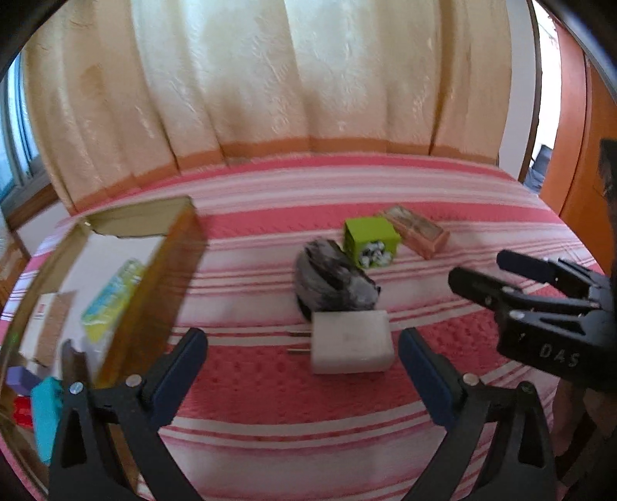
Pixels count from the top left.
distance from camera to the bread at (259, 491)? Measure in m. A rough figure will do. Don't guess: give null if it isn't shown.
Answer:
null
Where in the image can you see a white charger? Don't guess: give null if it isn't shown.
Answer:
(352, 343)
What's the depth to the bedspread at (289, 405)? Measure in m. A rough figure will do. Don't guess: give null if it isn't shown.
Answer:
0.12 metres
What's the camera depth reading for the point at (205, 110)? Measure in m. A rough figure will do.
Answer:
0.31 metres
